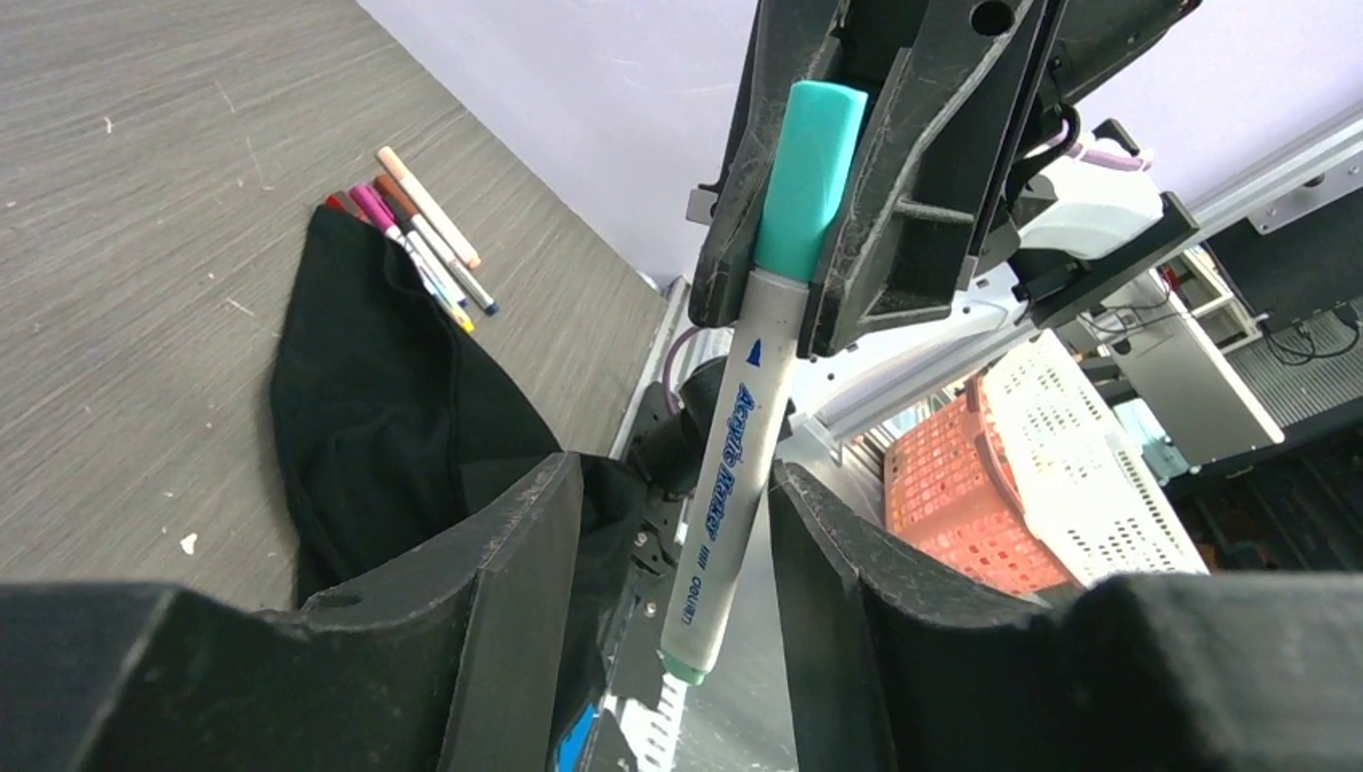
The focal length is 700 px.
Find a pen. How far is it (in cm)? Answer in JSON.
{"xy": [394, 168], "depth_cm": 57.0}
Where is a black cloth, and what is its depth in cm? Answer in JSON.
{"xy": [413, 433], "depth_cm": 43.8}
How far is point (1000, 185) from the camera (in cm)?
17.2
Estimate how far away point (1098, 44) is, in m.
0.22
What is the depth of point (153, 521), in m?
0.33
